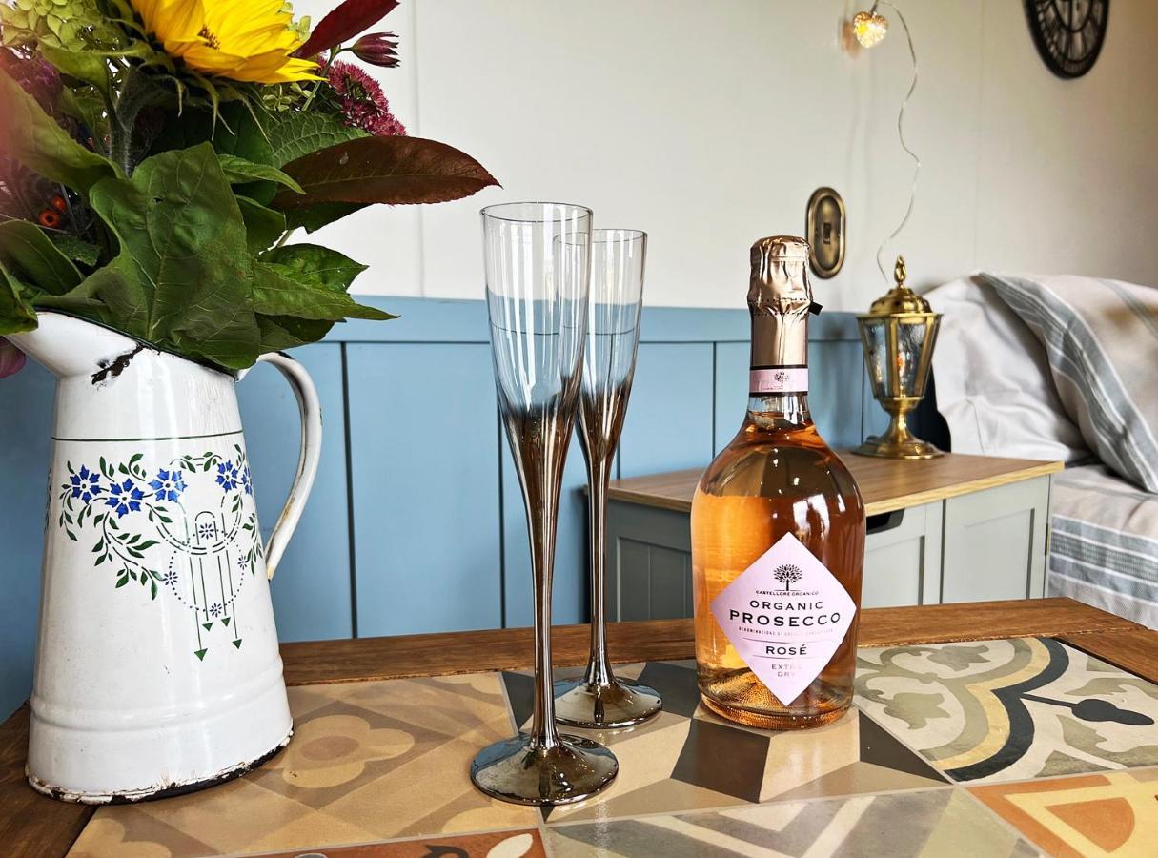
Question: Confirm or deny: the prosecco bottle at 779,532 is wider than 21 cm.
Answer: No.

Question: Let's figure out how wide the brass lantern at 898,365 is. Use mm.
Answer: Approximately 85 mm.

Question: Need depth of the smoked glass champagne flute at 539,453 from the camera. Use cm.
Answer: I'd estimate 57.8 cm.

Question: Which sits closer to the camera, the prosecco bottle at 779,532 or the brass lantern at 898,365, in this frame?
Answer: The prosecco bottle is closer.

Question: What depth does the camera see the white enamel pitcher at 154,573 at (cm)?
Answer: I'd say 58.9 cm.

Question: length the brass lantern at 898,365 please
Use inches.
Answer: Roughly 10.3 in.

